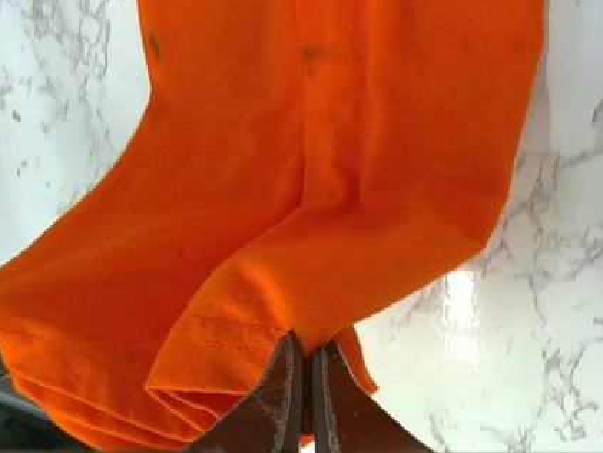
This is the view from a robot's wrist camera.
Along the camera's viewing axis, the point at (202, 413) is 16.4 cm out.
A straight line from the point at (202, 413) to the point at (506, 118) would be 14.9 cm long.
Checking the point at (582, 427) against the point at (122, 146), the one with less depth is the point at (582, 427).
